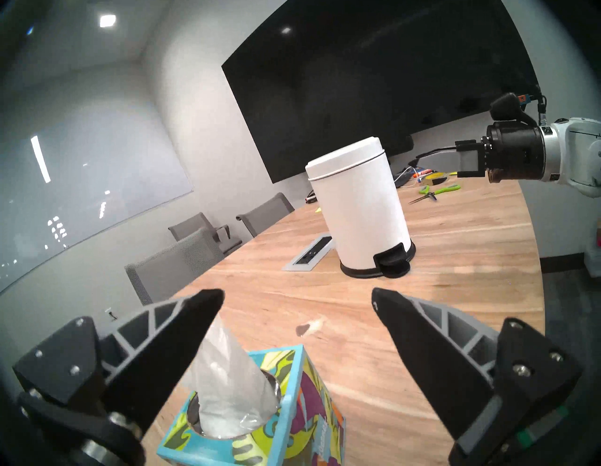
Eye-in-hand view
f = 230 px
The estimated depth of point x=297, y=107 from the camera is 1.360 m.
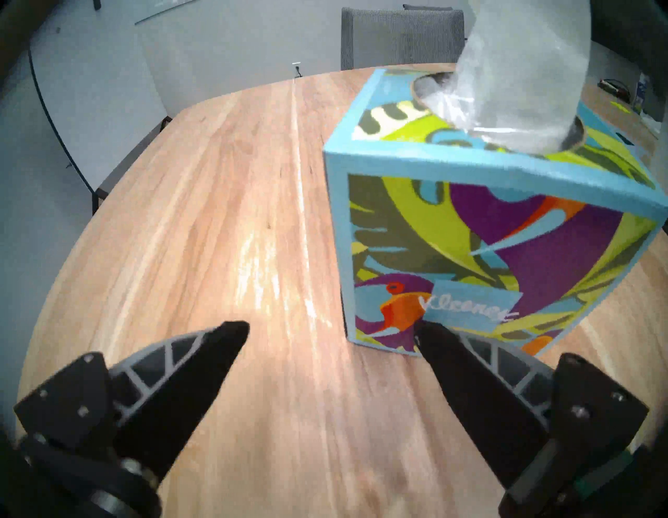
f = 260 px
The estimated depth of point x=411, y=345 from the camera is 0.142 m.
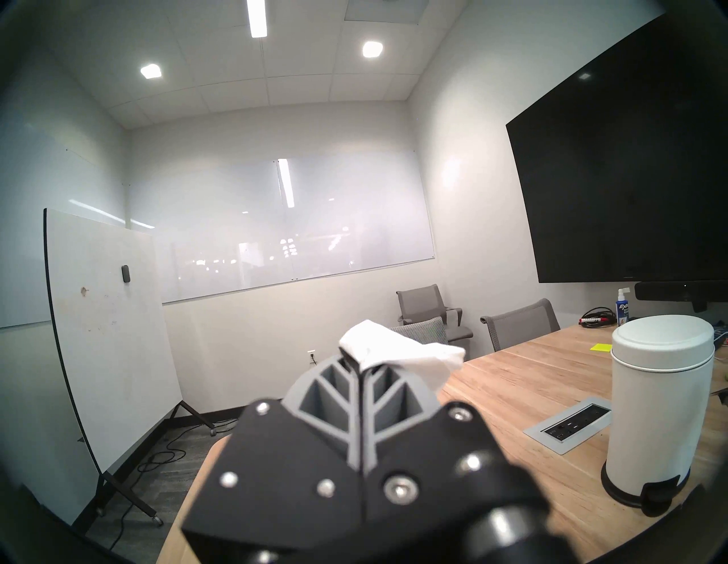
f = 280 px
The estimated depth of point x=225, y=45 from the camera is 1.752 m.
